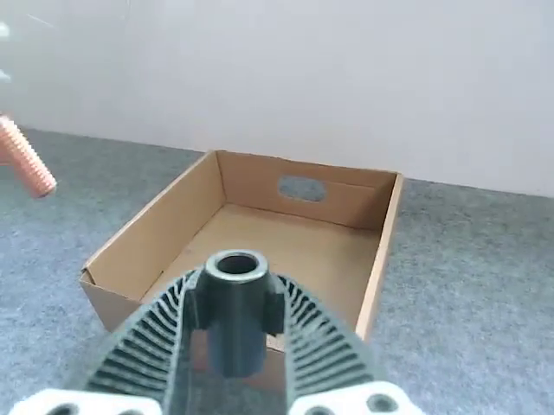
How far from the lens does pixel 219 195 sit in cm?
39.1

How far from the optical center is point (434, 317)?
0.282m

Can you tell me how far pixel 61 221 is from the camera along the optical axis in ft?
1.404

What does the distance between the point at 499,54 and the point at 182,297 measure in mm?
354

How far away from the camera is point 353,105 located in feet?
1.378

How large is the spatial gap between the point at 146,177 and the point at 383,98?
0.985 ft

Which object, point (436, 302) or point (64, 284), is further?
point (64, 284)

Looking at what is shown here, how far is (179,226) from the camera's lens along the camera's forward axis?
0.332 metres

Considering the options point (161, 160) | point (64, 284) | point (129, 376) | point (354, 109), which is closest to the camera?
point (129, 376)

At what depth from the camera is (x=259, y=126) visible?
48.2 centimetres

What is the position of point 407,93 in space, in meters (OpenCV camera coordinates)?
(0.123, -0.114, 0.391)

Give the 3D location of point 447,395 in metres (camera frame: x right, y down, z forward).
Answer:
(0.099, 0.114, 0.238)

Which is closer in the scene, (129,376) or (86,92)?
(129,376)

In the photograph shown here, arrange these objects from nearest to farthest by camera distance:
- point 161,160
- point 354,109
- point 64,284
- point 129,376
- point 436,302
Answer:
1. point 129,376
2. point 436,302
3. point 64,284
4. point 354,109
5. point 161,160

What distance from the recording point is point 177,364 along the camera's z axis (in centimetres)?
8.7

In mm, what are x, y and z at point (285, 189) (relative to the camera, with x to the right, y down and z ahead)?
(1, -19, 427)

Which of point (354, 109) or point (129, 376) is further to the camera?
point (354, 109)

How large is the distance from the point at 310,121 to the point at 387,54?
11.2 cm

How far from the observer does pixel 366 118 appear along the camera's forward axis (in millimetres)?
423

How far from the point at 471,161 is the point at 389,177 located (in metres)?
0.131

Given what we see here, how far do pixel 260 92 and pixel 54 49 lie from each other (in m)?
0.314

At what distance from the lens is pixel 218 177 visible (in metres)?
0.383

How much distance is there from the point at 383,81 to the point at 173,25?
245 mm
